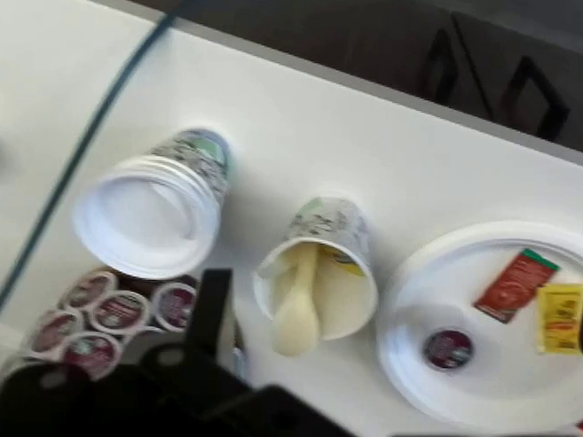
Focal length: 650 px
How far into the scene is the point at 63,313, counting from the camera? approx. 55.6cm
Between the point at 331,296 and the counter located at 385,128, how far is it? approx. 14.2cm
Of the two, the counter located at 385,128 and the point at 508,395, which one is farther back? the point at 508,395
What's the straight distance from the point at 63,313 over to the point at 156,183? approx. 19.0cm
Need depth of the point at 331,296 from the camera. approx. 49.2cm
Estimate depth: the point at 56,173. approx. 58.7cm
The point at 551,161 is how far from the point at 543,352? approx. 18.6cm
